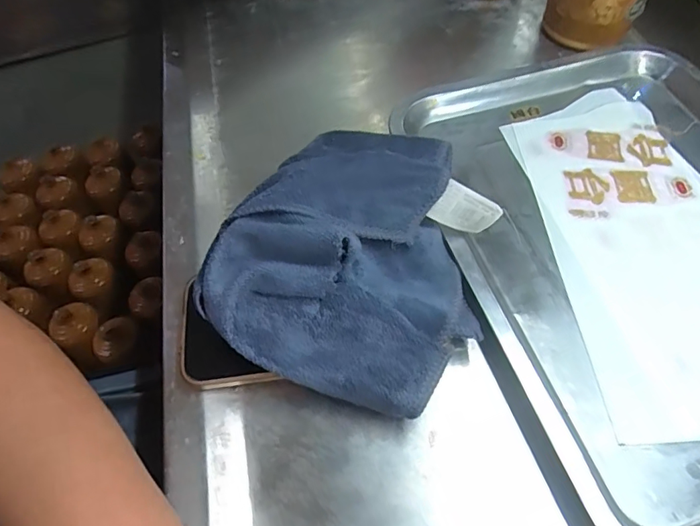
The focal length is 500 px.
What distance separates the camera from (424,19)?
0.52 metres

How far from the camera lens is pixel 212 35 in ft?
1.65

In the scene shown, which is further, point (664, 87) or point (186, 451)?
point (664, 87)

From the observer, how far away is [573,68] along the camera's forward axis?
0.43 metres

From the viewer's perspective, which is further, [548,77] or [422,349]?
[548,77]

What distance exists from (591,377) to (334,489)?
0.526 ft

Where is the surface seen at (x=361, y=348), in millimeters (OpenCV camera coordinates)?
(6, 46, 267)

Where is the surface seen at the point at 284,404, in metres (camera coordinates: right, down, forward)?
(-0.038, 0.082, 0.286)

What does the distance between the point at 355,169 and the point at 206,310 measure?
0.386 feet

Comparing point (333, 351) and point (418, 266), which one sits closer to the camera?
point (333, 351)

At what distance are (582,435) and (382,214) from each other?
0.16 m

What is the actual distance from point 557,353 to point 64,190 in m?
1.04

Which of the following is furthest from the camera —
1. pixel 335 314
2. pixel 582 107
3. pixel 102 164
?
pixel 102 164

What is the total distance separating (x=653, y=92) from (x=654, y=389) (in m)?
0.27

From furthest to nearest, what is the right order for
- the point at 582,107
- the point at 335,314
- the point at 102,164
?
the point at 102,164
the point at 582,107
the point at 335,314

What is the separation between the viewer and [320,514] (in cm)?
25.4

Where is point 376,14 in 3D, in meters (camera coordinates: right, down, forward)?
(0.028, -0.263, 0.524)

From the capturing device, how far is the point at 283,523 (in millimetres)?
253

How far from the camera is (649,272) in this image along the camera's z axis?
12.82 inches

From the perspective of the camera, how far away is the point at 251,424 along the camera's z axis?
28.0 centimetres

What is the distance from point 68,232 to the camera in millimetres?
961

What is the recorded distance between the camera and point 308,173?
28.9 cm

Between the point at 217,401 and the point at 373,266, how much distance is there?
0.392 feet
